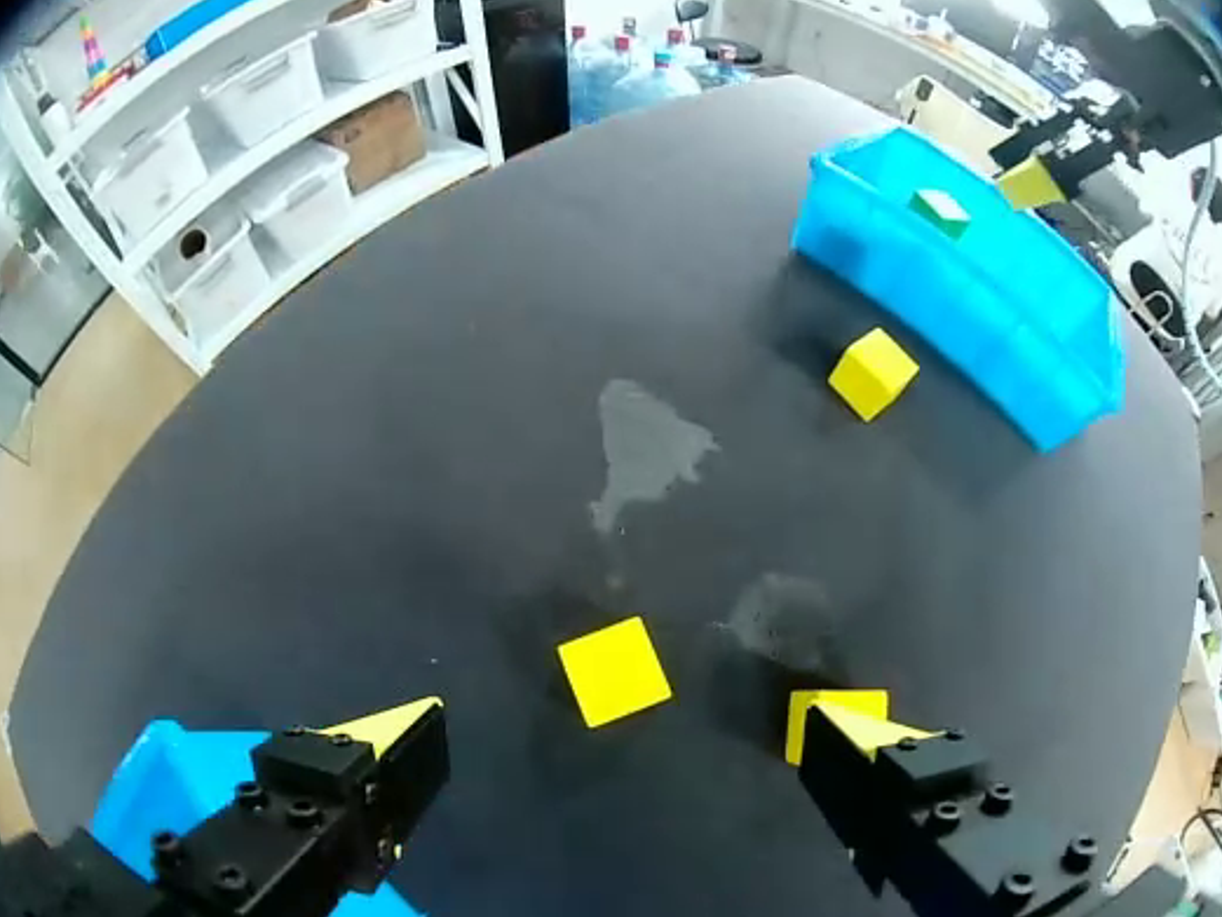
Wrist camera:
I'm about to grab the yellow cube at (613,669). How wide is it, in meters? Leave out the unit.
0.031
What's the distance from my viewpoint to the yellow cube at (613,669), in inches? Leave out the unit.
6.3
